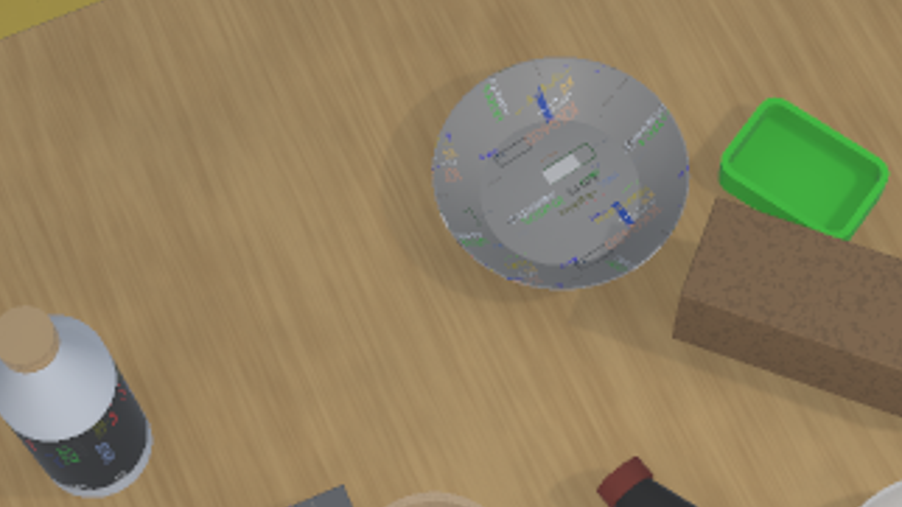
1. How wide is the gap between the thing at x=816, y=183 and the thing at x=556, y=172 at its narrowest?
approx. 23 mm
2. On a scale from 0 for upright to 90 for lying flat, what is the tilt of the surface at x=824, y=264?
approx. 90°
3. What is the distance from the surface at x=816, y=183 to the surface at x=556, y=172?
approx. 154 mm
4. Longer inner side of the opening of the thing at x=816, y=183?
approx. 79 mm
